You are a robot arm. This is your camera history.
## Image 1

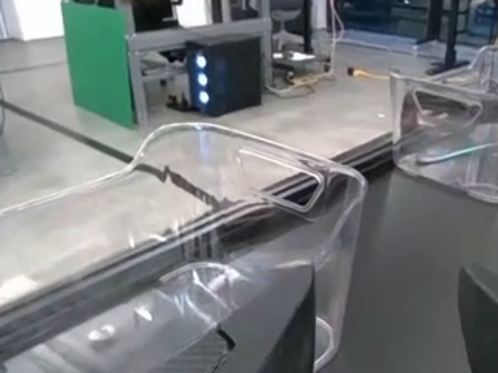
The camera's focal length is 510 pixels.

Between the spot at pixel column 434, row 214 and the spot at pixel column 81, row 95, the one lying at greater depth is the spot at pixel column 81, row 95.
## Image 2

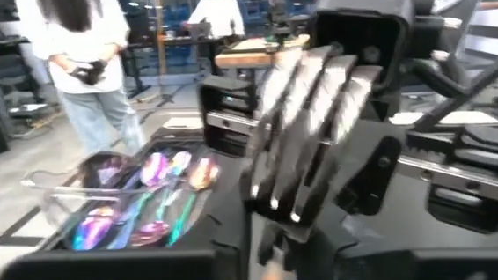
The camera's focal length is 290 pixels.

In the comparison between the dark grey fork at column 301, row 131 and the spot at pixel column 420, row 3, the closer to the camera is the dark grey fork at column 301, row 131.
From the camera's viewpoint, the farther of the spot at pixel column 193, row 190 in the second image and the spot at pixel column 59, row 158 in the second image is the spot at pixel column 59, row 158 in the second image.
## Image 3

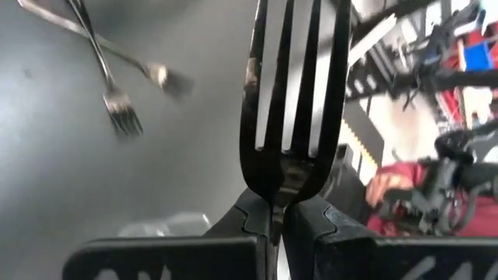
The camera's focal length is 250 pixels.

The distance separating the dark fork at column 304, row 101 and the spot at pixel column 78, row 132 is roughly 0.2 meters.
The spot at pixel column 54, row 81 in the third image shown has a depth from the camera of 0.2 meters.
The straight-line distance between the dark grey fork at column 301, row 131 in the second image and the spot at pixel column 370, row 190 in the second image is 0.1 meters.
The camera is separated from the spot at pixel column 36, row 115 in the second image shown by 3.3 meters.
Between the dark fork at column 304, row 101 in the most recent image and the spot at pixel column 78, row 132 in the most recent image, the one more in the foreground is the dark fork at column 304, row 101 in the most recent image.
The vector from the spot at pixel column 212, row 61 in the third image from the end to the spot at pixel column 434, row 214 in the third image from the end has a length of 2.9 meters.
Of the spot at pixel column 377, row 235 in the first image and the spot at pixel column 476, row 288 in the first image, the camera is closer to the spot at pixel column 476, row 288 in the first image.
